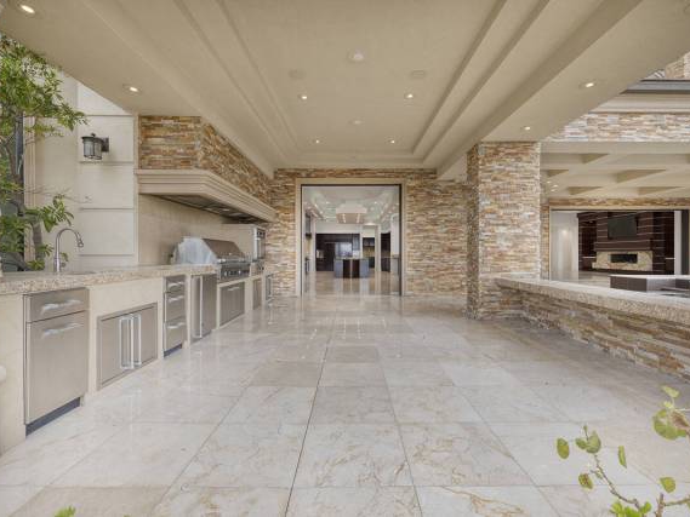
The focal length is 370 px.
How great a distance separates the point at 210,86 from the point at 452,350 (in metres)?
4.20

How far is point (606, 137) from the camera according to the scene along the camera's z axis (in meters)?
5.64

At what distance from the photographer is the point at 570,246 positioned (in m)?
15.2

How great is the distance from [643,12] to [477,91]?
6.27 ft

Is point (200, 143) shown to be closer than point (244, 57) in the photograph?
No

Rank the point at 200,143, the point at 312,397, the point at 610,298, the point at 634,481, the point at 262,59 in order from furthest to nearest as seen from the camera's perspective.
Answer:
1. the point at 200,143
2. the point at 262,59
3. the point at 610,298
4. the point at 312,397
5. the point at 634,481

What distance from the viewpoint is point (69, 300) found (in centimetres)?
259

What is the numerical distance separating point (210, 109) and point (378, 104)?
2323 mm

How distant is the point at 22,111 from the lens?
11.2ft

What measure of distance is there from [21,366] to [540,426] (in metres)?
3.15

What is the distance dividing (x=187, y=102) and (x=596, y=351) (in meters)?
5.41

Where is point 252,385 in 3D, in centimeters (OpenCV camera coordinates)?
(-75, 104, 303)

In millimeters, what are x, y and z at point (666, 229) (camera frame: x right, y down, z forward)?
(11173, -1011, 12528)

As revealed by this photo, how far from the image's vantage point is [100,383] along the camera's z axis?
2871 millimetres

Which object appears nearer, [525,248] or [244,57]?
[244,57]

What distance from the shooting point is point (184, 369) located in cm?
345

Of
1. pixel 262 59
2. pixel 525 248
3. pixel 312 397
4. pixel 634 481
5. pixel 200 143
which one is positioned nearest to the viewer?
pixel 634 481

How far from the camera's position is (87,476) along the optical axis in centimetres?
189

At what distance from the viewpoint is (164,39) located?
356cm

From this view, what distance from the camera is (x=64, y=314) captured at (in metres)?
2.54

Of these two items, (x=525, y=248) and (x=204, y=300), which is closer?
(x=204, y=300)

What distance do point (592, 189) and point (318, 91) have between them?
961 cm

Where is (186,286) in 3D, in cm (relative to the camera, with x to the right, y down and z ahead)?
(-182, 32, 430)
